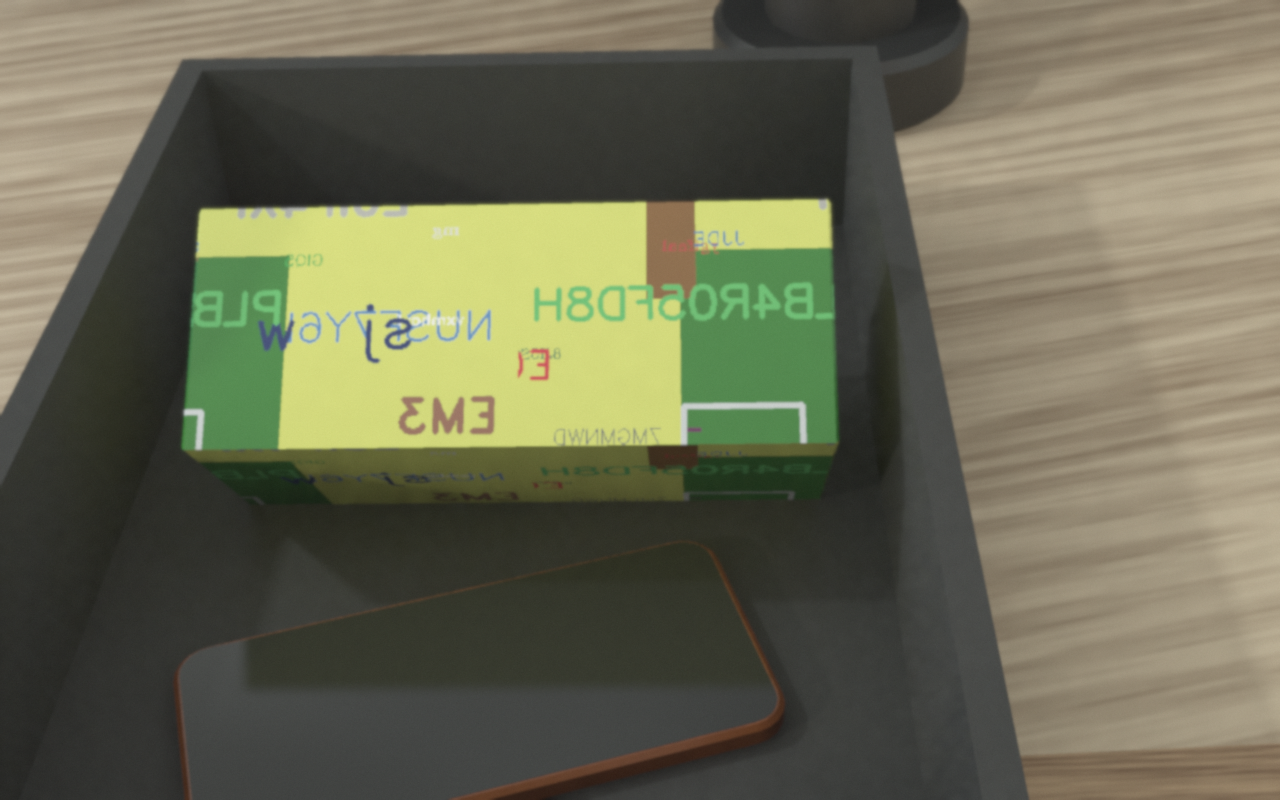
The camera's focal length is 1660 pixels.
How much farther off is the point at (1151, 132) than the point at (252, 549) in mm? Answer: 192 millimetres
distance from camera to the box at (515, 352) in mm? Answer: 471 millimetres
What depth would a depth sensor at the camera report for the point at (842, 399) in mm? Answer: 568 millimetres
If you measured straight from the point at (794, 86) to the box at (515, 352) with a ruler, what would you get in mm? Answer: 202 millimetres
What distance is the point at (971, 136) from the camera at in mm? Answer: 713 millimetres
Work out whether the point at (556, 42) or the point at (794, 86) is the more distant one. Answer: The point at (556, 42)
